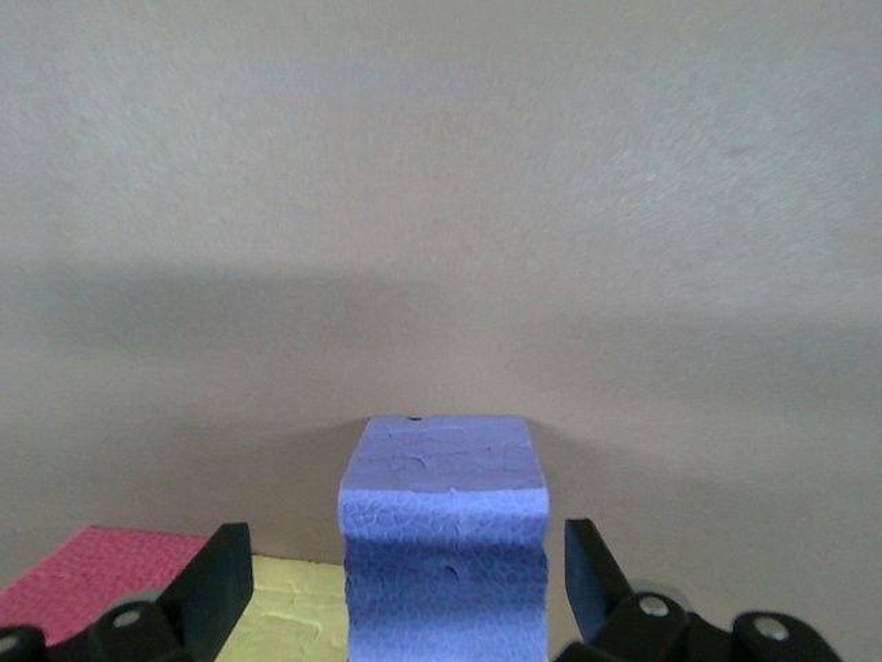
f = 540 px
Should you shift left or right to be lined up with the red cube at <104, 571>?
Left, judging by the image.
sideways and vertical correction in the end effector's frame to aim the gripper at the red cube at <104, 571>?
It's 12 cm left and 4 cm down in the gripper's frame.
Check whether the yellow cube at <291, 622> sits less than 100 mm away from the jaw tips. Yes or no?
Yes
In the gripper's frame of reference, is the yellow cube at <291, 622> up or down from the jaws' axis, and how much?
Go 4 cm down.
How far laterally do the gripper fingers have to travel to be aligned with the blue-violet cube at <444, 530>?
1 cm right.
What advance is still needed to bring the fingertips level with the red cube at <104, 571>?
Still 4 cm.
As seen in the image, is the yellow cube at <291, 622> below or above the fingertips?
In the image, the yellow cube at <291, 622> is below the fingertips.
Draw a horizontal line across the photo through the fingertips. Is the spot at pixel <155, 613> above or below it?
The spot at pixel <155, 613> appears below the fingertips in the photo.
